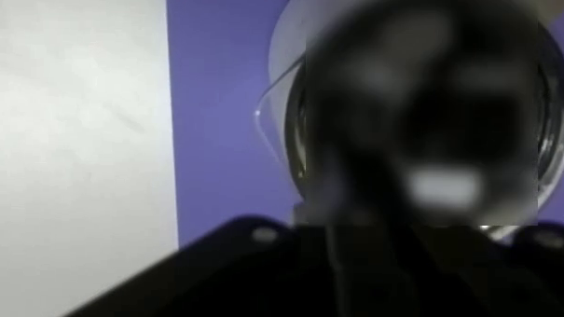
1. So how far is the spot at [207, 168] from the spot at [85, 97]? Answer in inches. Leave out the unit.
2.4
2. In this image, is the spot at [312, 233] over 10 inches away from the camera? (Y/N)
N
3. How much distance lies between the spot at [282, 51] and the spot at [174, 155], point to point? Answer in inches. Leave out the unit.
3.4
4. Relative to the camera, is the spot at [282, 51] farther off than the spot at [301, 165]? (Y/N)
Y
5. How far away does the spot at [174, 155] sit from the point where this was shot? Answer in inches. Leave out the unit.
11.9
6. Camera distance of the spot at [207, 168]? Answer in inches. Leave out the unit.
12.0
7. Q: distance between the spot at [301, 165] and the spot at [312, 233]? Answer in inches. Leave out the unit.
2.9
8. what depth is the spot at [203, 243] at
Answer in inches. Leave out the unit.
4.7
